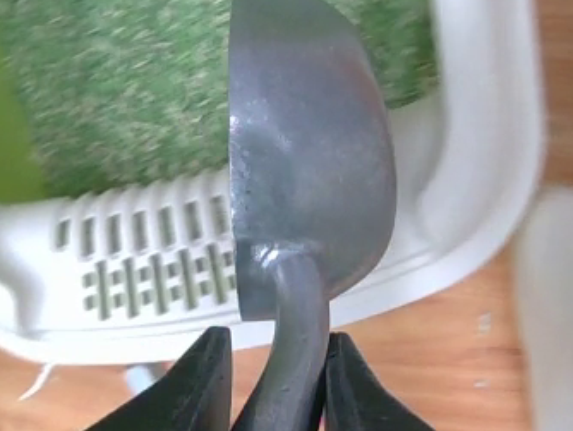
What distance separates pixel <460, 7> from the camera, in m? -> I'd say 0.230 m.
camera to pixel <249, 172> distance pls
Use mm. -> Roughly 144 mm from the viewpoint.
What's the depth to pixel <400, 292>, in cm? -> Depth: 26.7 cm.
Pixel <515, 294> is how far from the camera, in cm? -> Its depth is about 34.0 cm.
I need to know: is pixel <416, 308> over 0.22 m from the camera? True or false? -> True.
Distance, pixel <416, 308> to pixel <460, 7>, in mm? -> Approximately 171 mm.
